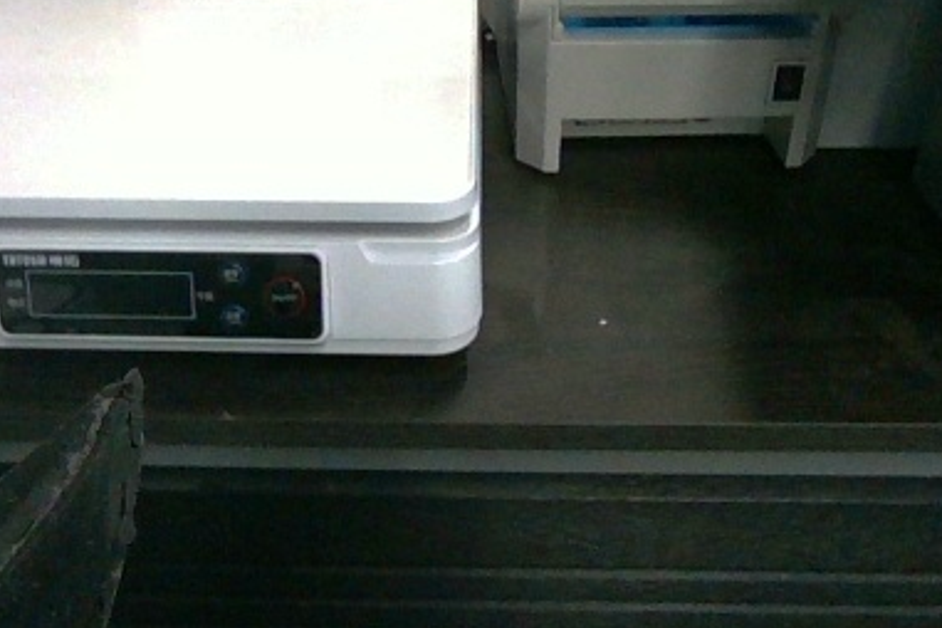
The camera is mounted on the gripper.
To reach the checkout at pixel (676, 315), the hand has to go right.
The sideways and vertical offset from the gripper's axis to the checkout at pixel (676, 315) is 9.9 cm right and 21.7 cm down.
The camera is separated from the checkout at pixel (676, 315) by 46.9 cm.
